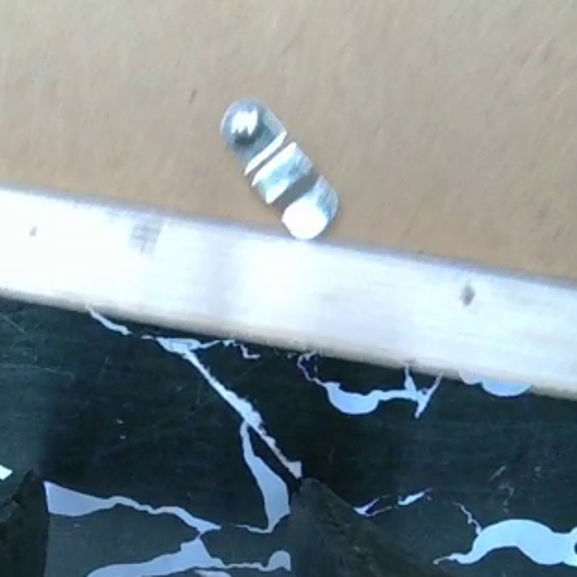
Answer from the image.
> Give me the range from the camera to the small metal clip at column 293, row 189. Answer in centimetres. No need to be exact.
About 13 centimetres
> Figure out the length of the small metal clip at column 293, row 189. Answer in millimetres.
About 25 millimetres
